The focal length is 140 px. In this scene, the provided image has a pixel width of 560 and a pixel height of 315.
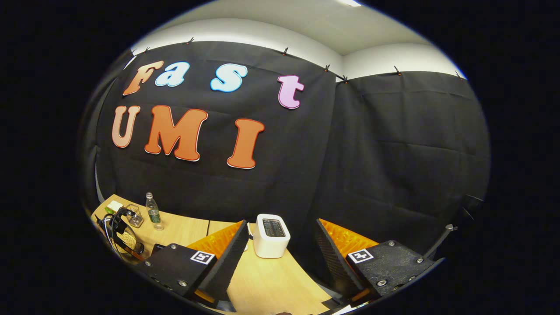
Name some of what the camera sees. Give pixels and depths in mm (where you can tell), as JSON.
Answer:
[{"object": "counter", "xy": [271, 280]}, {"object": "toaster", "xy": [271, 229], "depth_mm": 525}]

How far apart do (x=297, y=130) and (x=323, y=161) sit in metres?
0.31

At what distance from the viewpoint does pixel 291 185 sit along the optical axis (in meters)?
0.89

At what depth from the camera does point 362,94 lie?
72.6 cm

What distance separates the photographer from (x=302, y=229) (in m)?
1.01

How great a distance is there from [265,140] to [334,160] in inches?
18.82

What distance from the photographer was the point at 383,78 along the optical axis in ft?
1.88

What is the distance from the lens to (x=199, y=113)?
0.57 meters

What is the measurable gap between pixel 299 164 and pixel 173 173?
2.511 feet

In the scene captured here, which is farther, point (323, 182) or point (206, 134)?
point (323, 182)

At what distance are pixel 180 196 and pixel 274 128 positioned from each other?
71.4cm

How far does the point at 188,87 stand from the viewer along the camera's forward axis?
52.2 cm

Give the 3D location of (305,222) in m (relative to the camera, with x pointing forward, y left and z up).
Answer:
(1.001, -0.195, -0.549)

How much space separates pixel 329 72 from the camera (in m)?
0.83

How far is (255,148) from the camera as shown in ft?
2.42

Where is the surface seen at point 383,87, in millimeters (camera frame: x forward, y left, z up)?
(581, -646, 526)
